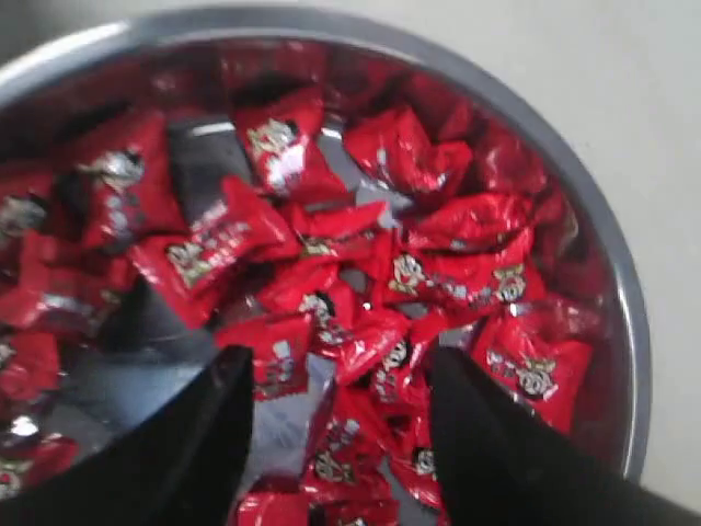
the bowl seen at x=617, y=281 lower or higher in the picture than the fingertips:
Higher.
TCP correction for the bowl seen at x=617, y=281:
Right: 85mm, up: 1mm.
